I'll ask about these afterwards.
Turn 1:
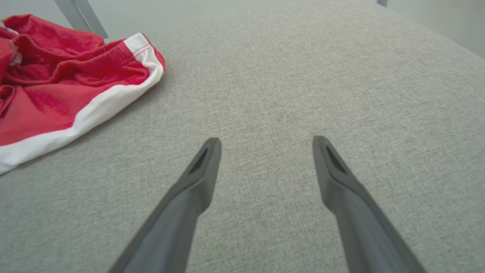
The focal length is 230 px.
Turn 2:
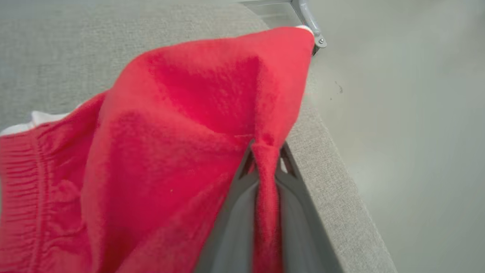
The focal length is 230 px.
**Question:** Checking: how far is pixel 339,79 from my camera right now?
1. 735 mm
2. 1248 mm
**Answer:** 1

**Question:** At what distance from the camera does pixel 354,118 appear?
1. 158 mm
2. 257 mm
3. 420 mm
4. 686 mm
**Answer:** 4

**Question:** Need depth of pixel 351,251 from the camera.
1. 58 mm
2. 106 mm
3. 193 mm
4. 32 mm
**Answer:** 3

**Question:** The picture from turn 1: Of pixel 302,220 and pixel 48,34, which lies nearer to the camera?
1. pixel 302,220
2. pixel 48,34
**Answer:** 1

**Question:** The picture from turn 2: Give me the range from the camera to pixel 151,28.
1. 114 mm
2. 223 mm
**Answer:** 2

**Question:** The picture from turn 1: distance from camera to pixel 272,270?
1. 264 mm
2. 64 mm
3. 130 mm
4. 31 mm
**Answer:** 3

